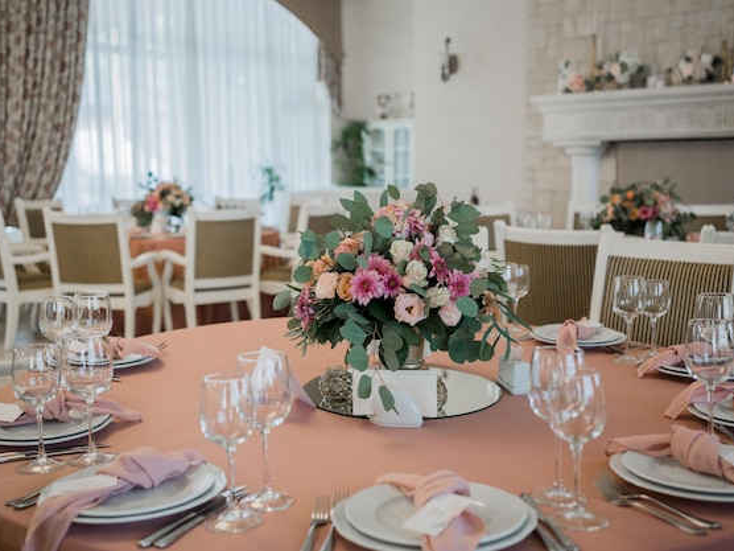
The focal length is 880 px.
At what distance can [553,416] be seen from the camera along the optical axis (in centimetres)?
123

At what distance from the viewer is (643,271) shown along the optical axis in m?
2.72

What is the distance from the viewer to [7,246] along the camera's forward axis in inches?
227

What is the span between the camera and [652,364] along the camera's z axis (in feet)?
6.48

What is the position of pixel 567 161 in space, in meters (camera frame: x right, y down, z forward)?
(1.76, -1.00, 7.77)

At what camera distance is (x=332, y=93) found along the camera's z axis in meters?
11.3

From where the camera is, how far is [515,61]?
321 inches

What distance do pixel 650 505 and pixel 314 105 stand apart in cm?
1040

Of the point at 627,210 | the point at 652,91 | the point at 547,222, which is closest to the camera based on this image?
the point at 627,210

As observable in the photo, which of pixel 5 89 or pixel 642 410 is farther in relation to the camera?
pixel 5 89

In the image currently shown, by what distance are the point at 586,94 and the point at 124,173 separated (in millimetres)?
4924

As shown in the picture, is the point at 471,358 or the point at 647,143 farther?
the point at 647,143

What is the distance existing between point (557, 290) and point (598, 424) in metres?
2.13

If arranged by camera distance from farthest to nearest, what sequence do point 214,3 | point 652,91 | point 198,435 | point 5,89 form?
point 214,3, point 5,89, point 652,91, point 198,435

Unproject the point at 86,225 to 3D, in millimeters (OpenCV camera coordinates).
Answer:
(-1658, -296, 5238)

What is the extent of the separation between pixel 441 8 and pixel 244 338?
6.89m

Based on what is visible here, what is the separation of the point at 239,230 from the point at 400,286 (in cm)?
400

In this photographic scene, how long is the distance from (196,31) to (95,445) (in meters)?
9.02

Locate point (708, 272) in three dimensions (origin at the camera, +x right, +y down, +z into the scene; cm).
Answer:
(99, -1, 255)

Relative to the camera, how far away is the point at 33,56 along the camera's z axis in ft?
27.9

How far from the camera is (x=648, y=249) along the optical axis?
2.72 m

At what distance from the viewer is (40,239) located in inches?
288

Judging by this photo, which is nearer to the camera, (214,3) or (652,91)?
(652,91)
